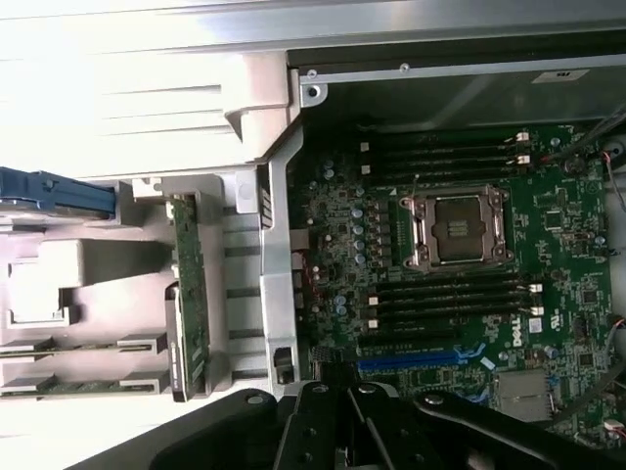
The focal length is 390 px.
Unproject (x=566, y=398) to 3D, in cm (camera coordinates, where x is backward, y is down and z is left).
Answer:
(-35.6, 14.8, -23.8)

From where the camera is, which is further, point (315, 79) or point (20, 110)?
point (20, 110)

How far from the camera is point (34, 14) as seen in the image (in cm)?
37.2

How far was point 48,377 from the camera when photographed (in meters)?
0.359

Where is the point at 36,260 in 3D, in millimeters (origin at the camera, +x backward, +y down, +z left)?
(-352, 20, 254)

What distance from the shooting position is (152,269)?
1.155 ft

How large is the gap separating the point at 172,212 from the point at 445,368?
276 millimetres

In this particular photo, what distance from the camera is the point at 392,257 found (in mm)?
355

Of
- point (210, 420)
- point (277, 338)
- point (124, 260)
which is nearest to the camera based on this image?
point (210, 420)

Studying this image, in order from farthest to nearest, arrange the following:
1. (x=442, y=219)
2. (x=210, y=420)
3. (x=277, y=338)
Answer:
(x=442, y=219) > (x=277, y=338) > (x=210, y=420)

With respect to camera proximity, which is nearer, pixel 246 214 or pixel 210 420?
pixel 210 420

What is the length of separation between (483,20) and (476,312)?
28.1 cm

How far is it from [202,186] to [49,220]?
13.0 cm

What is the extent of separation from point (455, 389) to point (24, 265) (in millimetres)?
413

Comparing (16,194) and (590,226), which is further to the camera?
(590,226)

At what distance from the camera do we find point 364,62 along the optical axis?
205mm

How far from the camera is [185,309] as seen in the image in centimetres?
29.5

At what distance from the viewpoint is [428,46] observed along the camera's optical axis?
0.680ft

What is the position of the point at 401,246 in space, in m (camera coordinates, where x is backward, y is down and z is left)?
(-0.355, 0.006, -0.082)

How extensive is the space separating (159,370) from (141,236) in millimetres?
128

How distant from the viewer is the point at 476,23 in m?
0.369

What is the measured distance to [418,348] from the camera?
0.355 metres

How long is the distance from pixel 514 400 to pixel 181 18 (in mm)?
482
